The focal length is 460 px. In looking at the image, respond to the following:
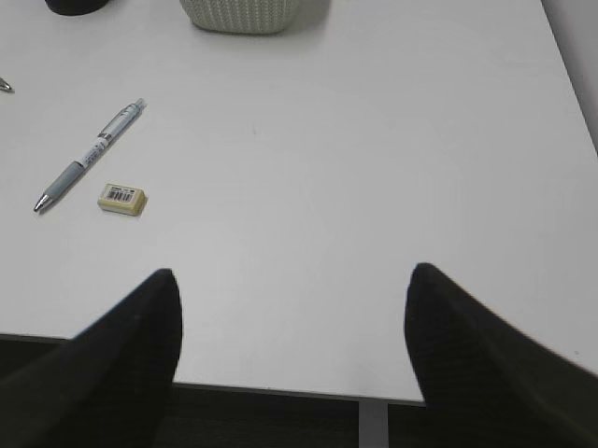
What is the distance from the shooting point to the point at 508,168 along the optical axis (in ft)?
1.36

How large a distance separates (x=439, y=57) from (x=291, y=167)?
21.6 centimetres

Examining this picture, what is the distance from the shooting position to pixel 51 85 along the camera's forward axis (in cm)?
47.4

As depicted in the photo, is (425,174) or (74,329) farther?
(425,174)

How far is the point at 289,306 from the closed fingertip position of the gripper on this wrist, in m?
0.23

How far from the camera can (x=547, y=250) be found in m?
0.37

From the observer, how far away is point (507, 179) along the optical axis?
408 mm

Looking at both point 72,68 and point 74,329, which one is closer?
point 74,329

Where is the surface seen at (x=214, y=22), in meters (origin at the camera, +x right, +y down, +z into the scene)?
(-0.095, -0.201, 0.504)

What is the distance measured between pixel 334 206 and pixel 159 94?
0.22 m

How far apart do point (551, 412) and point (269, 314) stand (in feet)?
0.95

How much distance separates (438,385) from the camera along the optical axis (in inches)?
3.98

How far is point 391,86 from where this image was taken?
47.3cm

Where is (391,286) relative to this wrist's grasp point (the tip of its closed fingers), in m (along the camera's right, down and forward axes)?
(0.070, 0.036, 0.232)

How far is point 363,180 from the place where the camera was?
407 mm

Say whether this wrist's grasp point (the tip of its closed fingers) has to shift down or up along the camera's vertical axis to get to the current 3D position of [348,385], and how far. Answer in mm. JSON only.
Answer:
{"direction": "down", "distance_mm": 97}

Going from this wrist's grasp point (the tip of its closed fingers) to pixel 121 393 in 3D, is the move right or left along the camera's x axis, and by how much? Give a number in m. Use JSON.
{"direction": "left", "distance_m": 0.031}

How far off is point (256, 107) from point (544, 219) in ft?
0.92

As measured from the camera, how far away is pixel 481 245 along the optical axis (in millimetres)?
372

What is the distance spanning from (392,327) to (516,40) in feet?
1.20

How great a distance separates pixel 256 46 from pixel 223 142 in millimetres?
141

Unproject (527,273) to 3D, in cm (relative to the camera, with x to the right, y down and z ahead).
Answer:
(17.6, 5.2, 36.0)

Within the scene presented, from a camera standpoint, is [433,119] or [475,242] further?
[433,119]

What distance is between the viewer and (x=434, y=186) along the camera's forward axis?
0.40 m

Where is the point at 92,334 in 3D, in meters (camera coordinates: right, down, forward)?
(-0.038, 0.024, 0.085)

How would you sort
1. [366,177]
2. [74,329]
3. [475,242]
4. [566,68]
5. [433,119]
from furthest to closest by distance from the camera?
[566,68] > [433,119] > [366,177] > [475,242] > [74,329]

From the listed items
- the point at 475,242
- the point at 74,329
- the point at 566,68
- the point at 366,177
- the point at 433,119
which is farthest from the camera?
the point at 566,68
